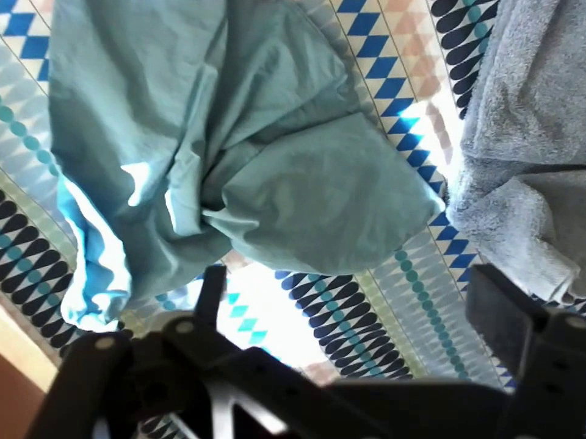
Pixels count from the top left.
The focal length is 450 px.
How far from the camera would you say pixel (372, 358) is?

about 702 mm

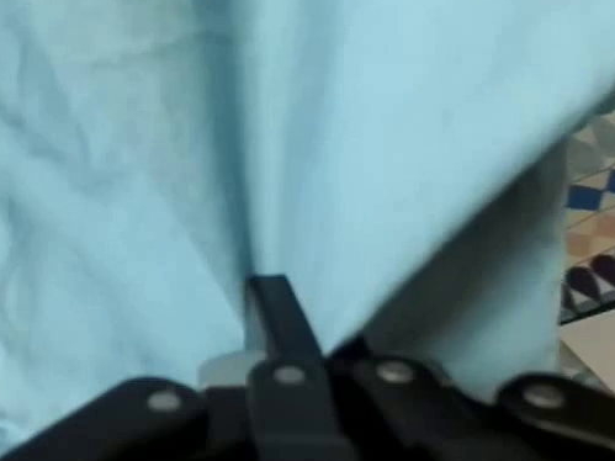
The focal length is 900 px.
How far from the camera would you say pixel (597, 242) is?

about 639 mm

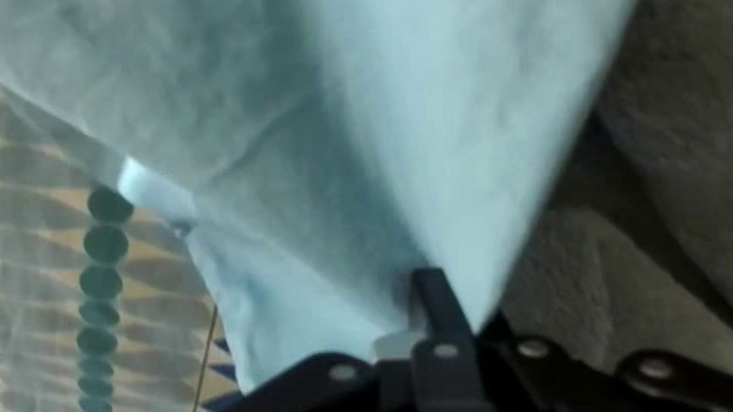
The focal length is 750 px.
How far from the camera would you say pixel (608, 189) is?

about 247 mm

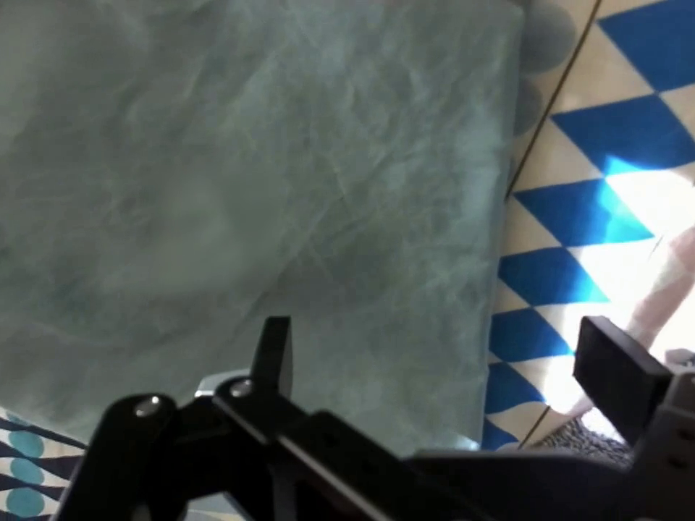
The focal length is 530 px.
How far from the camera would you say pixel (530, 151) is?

about 149 mm

